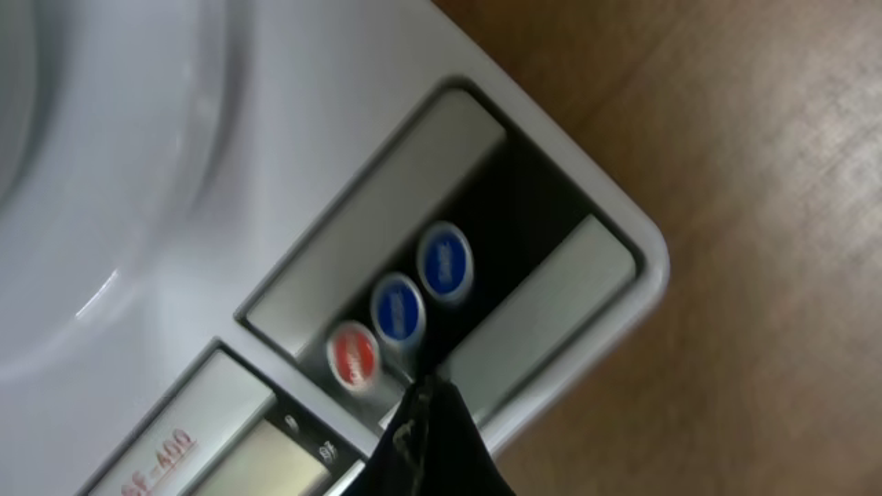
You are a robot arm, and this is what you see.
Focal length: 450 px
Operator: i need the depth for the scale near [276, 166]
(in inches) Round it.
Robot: It's 4 in away.
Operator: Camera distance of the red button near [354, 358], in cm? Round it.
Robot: It's about 10 cm away.
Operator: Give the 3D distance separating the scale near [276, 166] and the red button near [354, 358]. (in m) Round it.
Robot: Estimated: 0.04 m.
